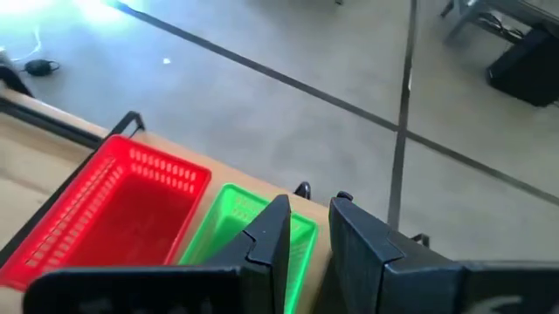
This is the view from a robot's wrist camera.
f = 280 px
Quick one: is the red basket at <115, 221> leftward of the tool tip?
Yes.
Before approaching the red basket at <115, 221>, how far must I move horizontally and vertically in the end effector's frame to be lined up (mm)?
Shift 197 millimetres left and 119 millimetres down.
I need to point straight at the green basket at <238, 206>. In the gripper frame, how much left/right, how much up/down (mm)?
It's 64 millimetres left and 111 millimetres down.
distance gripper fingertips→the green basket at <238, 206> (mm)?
Distance is 230 millimetres.
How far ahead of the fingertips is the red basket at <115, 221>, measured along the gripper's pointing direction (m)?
0.17 metres in the pointing direction.
